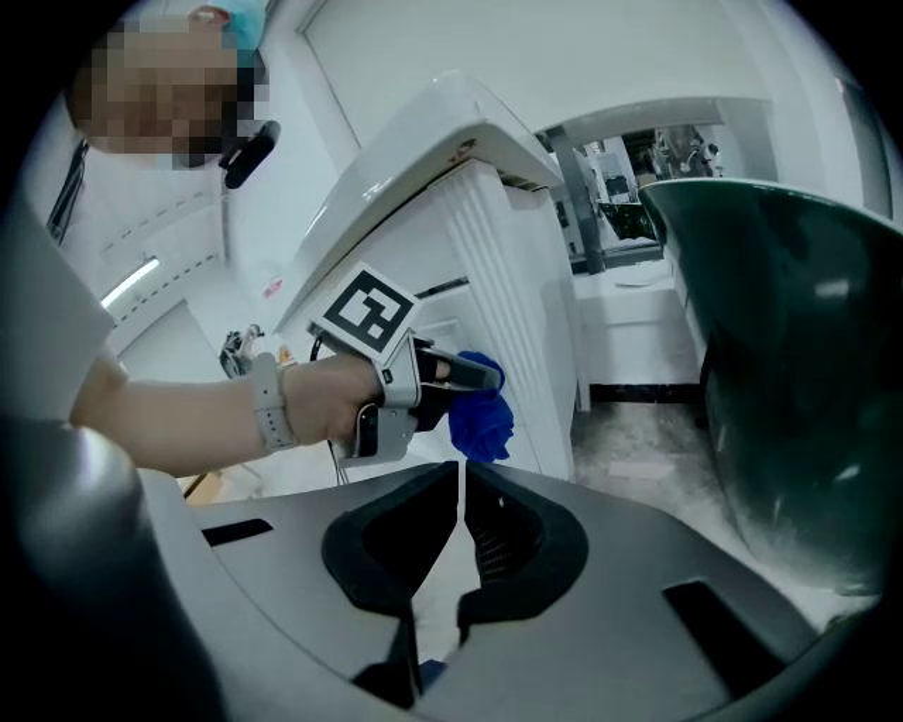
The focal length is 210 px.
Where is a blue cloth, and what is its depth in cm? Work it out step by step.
Location: (481, 419)
Edges: (450, 406), (508, 406)
Span in pixels = 508 - 450 = 58 px
True span ≈ 6.3 cm
Depth = focal length · true span / span in pixels = 210 · 6.3 / 58 = 22.8 cm
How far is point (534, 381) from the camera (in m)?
0.238
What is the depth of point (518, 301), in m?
0.189
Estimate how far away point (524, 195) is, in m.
0.329
